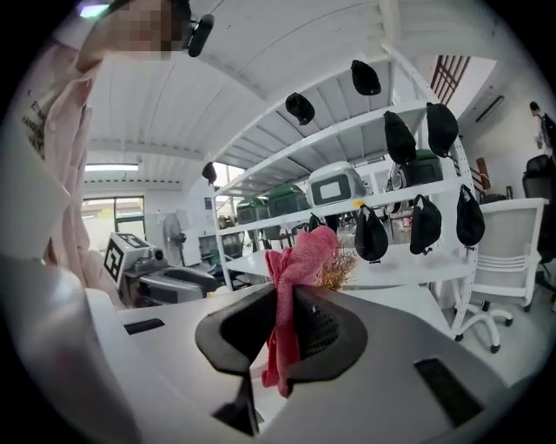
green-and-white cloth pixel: green-and-white cloth not visible
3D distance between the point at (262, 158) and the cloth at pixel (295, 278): 174.4 centimeters
